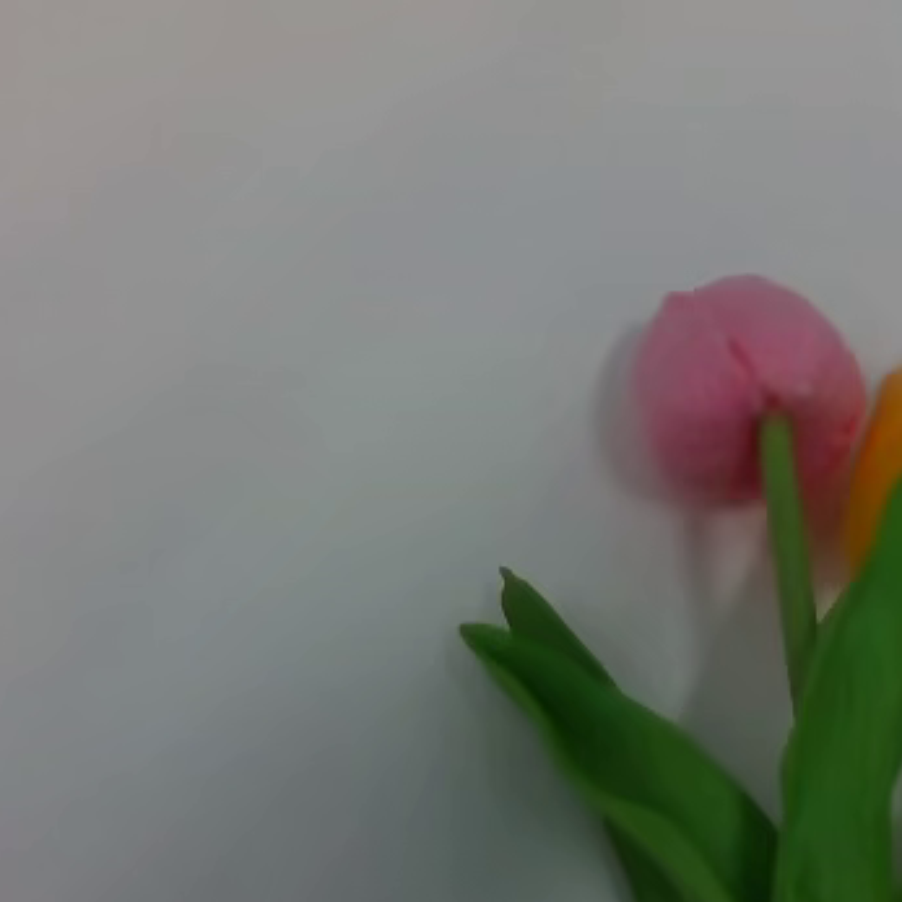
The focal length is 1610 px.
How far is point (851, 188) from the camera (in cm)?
28.4
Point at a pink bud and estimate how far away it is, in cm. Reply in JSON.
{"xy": [742, 349], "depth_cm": 24.3}
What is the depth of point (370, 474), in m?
0.26
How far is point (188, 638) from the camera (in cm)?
25.3
